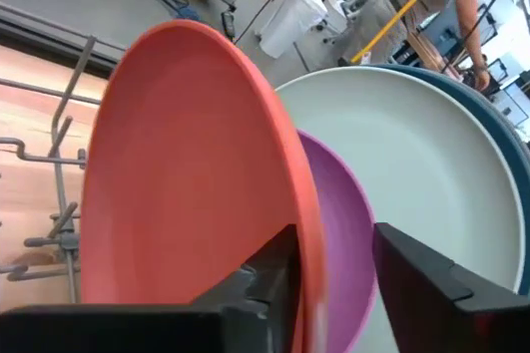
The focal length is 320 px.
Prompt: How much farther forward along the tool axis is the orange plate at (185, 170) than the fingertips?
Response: It's 7.3 cm.

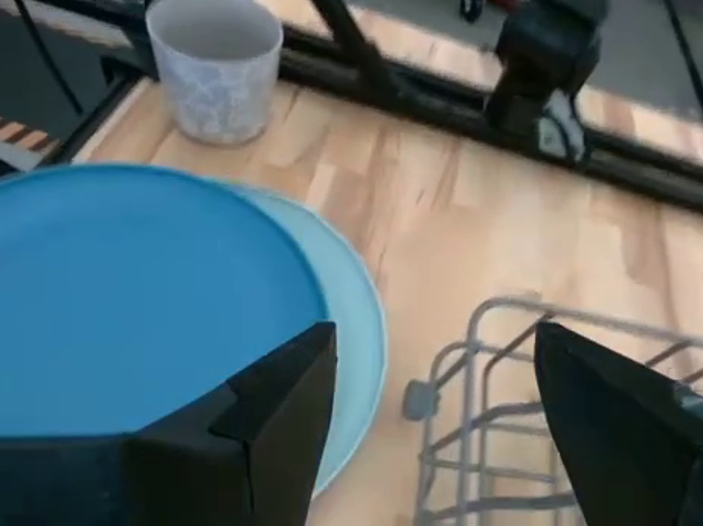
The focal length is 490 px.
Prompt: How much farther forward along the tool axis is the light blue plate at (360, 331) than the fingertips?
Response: It's 22.3 cm.

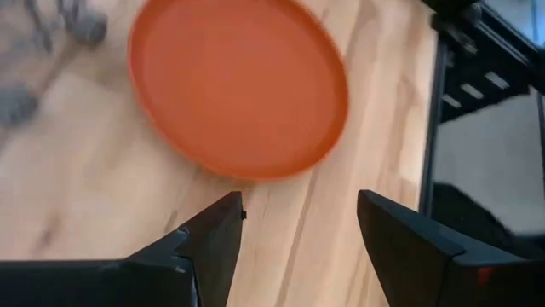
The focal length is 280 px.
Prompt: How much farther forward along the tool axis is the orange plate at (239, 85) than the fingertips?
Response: It's 17.6 cm.

